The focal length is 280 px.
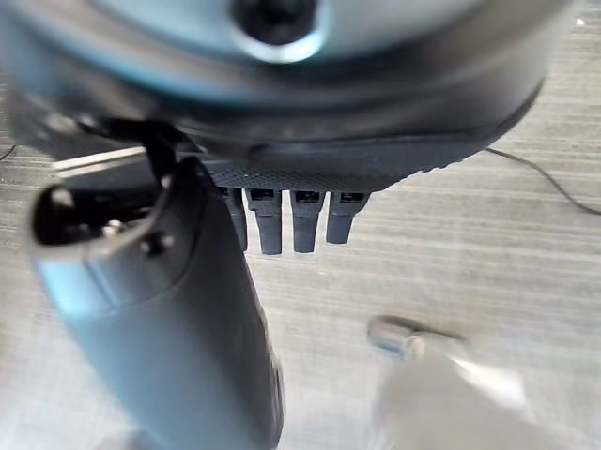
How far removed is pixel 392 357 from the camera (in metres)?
0.55

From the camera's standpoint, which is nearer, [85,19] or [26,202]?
[85,19]

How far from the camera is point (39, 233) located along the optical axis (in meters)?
0.05

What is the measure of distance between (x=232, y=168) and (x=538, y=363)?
69.5 centimetres

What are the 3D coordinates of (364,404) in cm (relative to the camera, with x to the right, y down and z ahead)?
(12.5, 32.7, 54.6)

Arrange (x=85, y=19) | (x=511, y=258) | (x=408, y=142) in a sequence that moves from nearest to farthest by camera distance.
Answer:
(x=85, y=19) < (x=408, y=142) < (x=511, y=258)

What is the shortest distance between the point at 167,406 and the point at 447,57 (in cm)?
8.6

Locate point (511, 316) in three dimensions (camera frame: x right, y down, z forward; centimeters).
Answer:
(39.9, 15.5, 53.5)

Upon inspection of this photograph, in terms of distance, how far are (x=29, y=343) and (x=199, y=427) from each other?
0.93 meters

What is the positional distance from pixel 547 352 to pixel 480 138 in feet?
2.20

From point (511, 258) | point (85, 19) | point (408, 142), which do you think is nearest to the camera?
point (85, 19)

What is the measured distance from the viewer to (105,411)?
0.64 metres

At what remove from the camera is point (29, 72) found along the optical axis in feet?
0.14

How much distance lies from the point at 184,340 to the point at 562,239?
71.2 centimetres

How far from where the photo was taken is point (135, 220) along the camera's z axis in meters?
0.05

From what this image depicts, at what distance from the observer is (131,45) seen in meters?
0.04

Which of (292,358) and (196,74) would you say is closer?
(196,74)

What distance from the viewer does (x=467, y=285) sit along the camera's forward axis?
1.809 feet

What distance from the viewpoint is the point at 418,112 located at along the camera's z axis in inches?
2.18

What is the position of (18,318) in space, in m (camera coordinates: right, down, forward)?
(-0.707, 0.210, 0.704)

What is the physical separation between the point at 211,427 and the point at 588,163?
77.9 centimetres

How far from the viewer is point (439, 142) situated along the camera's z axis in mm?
63

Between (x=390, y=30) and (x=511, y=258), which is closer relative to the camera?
(x=390, y=30)
